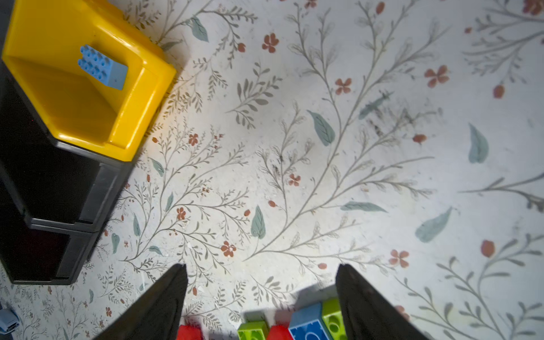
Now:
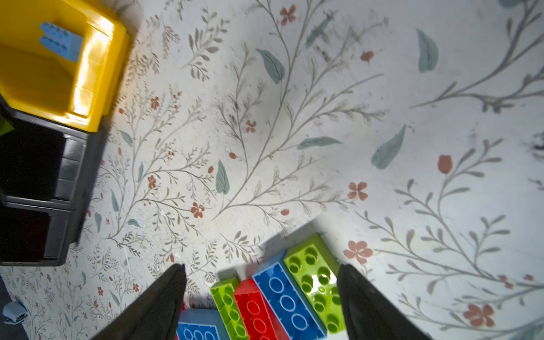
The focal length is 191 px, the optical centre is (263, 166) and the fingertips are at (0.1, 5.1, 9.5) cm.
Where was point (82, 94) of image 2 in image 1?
[123, 126]
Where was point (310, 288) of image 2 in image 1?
out of view
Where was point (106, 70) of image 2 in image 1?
[150, 106]
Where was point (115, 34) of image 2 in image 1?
[163, 75]
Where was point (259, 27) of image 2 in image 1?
[312, 91]
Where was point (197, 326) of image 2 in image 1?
out of view
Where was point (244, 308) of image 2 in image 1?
out of view
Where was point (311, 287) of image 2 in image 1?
out of view
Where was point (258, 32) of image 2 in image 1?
[311, 95]
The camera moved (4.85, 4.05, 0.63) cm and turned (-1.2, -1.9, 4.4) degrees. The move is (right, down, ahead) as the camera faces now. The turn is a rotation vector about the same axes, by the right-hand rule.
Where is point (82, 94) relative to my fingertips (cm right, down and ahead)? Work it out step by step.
Same point in image 1: (123, 126)
Lens distortion: small
With the camera's turn undone = (123, 126) rotated by (1.2, 1.9, -4.4) degrees = (129, 133)
Disparity in x = 129 - 82 = 47 px
Pixels from centre = 129 - 263 = -134 px
Depth = (focal length · move right - pixels from centre · move ahead) / disparity = (191 · 4.85 - (-134) · 0.63) / 47 = (926.35 - (-84.42)) / 47 = 1010.77 / 47 = 21.5 cm
Right of the camera ≈ -20.5 cm
Down from the camera ≈ -7.6 cm
From the fingertips = (right, down, depth) - fingertips = (-20.5, -7.6, 21.5) - (0.1, 5.1, 9.5) = (-20.6, -12.7, 12.0) cm
If I closed now, would that point be between the fingertips? no
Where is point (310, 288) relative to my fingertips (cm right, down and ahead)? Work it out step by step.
Same point in image 1: out of view, so can't triangulate
Estimated depth ≈ 15.1 cm
Right of the camera ≈ 3.7 cm
Down from the camera ≈ 9.0 cm
From the fingertips = (right, down, depth) - fingertips = (3.7, 9.0, 15.1) - (0.1, 5.1, 9.5) = (3.6, 3.9, 5.6) cm
If I closed now, would that point be between the fingertips? no
